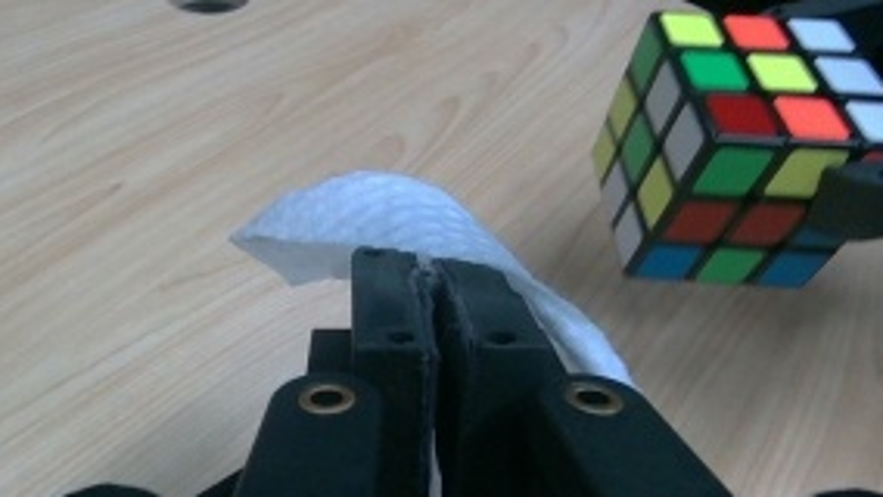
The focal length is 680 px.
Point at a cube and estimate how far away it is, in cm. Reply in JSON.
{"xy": [753, 107], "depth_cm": 16.5}
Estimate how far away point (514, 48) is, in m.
0.398
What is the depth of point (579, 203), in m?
0.311
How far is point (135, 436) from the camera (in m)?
0.215
